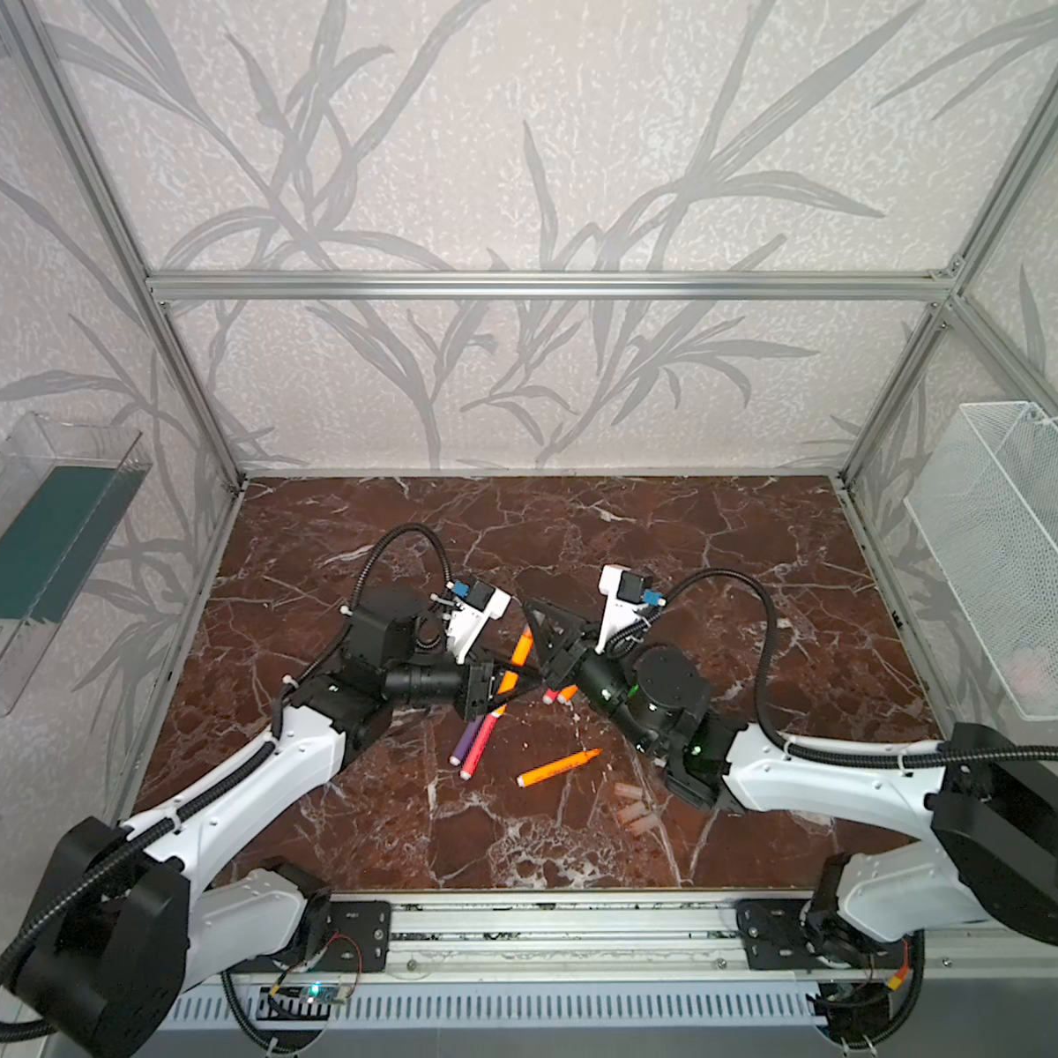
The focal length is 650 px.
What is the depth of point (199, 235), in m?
0.93
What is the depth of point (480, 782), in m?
0.87
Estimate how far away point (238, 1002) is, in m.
0.71
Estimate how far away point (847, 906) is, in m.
0.62
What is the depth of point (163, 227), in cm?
90.9
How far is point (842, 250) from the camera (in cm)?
95.5
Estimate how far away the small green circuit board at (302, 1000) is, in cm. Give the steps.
Edge pixels: (257, 1000), (346, 1000)
True size ≈ 9.5 cm
Size in pixels = 346 − 257 = 89 px
Distance = focal length × true size ÷ size in pixels = 650 × 9.5 ÷ 89 = 69.4 cm
